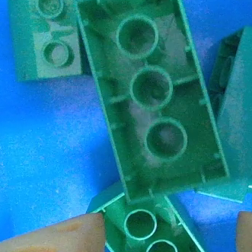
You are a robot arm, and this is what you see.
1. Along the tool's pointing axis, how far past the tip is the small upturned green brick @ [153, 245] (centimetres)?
2.4 cm
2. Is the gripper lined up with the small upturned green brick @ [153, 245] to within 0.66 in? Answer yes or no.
no
